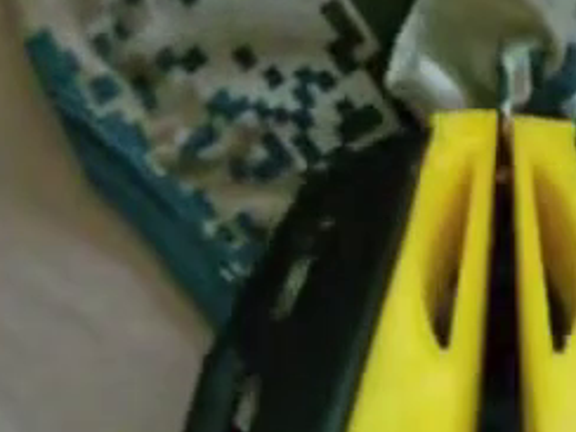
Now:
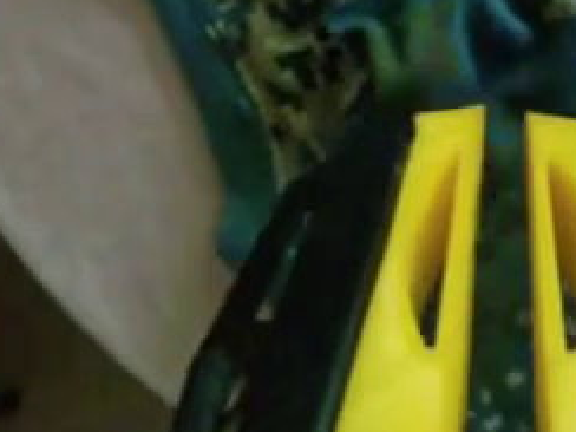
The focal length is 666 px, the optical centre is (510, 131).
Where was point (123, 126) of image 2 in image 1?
[141, 375]
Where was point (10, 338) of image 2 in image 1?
out of view
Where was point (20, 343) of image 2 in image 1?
out of view
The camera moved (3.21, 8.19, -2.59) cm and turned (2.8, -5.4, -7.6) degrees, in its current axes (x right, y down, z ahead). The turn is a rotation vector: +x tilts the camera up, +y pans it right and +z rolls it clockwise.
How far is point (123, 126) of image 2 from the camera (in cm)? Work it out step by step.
In image 1: (141, 375)
Lens distortion: too large to triangulate
Estimated depth ≈ 24.1 cm
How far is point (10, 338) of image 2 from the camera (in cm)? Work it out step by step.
In image 1: out of view, so can't triangulate
Estimated depth ≈ 108.1 cm
